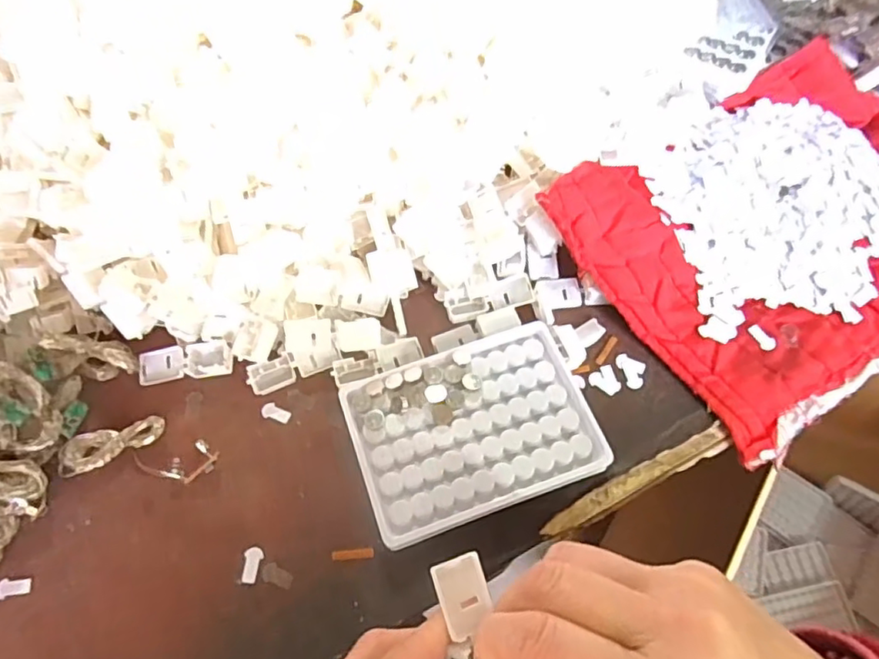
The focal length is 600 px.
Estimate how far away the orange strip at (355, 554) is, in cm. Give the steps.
Edges: (331, 556), (374, 553)
Real size: about 2.3 cm
Apparent size = sqrt((374 - 331)^2 + (556 - 553)^2) = 43 px
Depth = focal length * real size / apparent size = 600 * 2.3 / 43 = 32.1 cm
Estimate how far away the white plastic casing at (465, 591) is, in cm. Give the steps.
Edges: (448, 560), (471, 639)
Real size: about 3.1 cm
Apparent size = sqrt((471 - 448)^2 + (639 - 560)^2) = 82 px
Depth = focal length * real size / apparent size = 600 * 3.1 / 82 = 22.7 cm
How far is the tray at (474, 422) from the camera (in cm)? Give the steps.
Edges: (361, 475), (585, 398)
Real size: about 13.5 cm
Apparent size = sqrt((585 - 361)^2 + (475 - 398)^2) = 237 px
Depth = focal length * real size / apparent size = 600 * 13.5 / 237 = 34.2 cm
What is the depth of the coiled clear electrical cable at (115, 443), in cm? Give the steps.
Edges: (58, 462), (165, 426)
Real size: about 6.4 cm
Apparent size = sqrt((165 - 58)^2 + (462 - 426)^2) = 113 px
Depth = focal length * real size / apparent size = 600 * 6.4 / 113 = 34.0 cm
